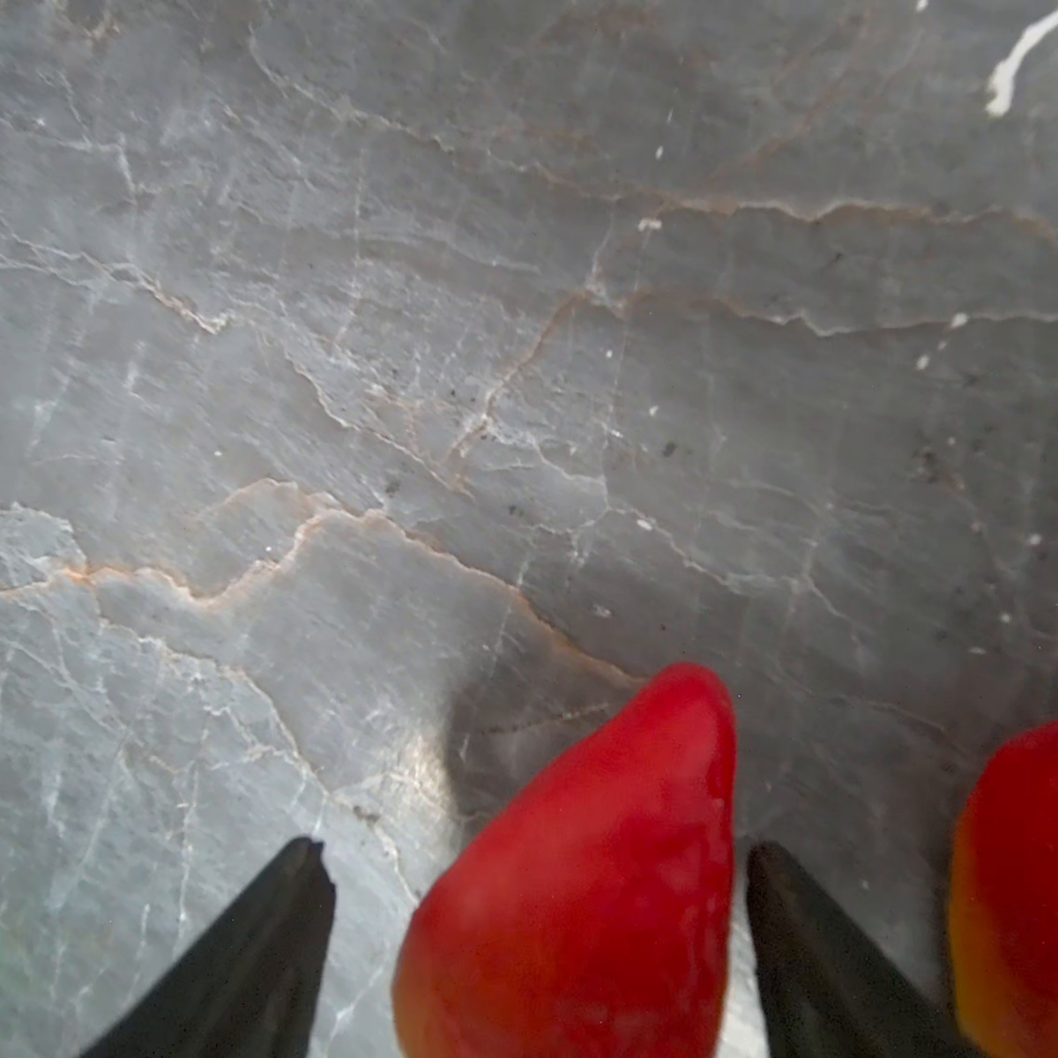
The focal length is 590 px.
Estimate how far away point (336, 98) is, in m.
0.136
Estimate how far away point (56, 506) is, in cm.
14.7
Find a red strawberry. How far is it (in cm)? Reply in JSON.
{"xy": [564, 945], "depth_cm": 7.8}
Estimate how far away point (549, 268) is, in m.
0.127
